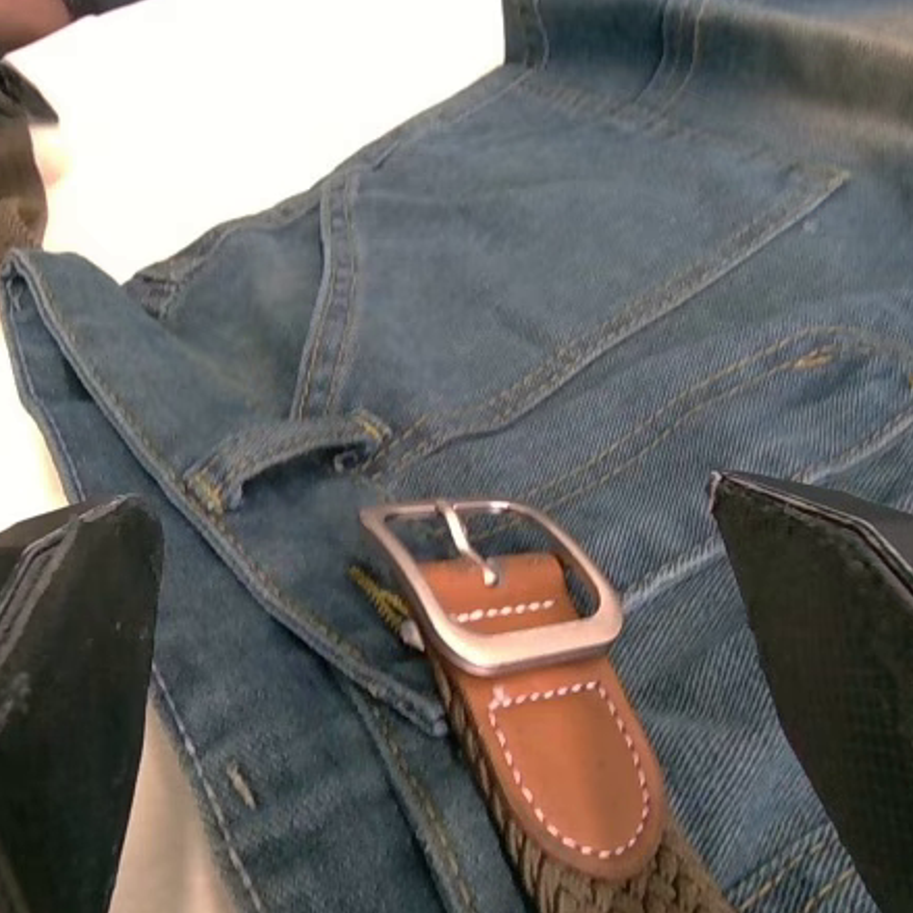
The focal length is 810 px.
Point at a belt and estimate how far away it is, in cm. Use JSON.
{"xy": [633, 909], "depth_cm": 11.6}
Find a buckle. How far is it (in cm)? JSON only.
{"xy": [481, 654], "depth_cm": 13.5}
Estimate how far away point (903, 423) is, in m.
0.186
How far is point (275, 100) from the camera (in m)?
0.403
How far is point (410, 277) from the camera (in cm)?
26.0
